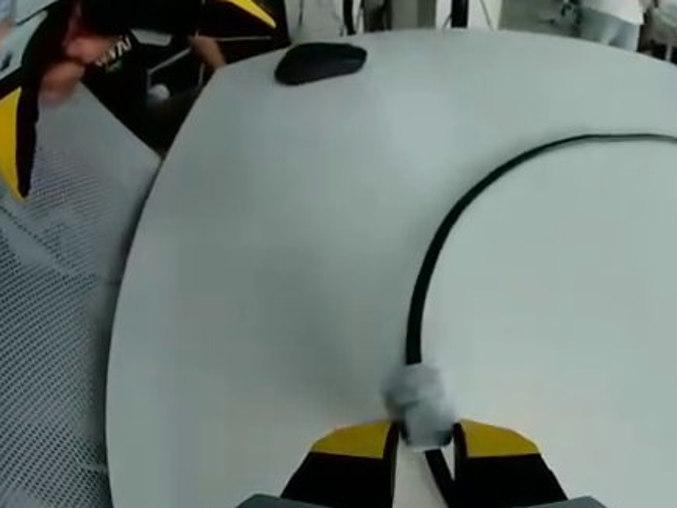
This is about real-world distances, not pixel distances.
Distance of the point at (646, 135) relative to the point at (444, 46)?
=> roughly 0.271 m
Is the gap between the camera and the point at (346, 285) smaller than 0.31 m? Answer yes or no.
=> yes
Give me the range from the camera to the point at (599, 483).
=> roughly 0.079 m
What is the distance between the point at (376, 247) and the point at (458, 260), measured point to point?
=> roughly 0.043 m
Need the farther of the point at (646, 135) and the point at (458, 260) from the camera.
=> the point at (646, 135)
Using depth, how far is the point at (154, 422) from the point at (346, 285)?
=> roughly 0.126 m
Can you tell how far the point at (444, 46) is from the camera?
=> roughly 0.355 m
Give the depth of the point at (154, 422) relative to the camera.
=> roughly 0.134 m
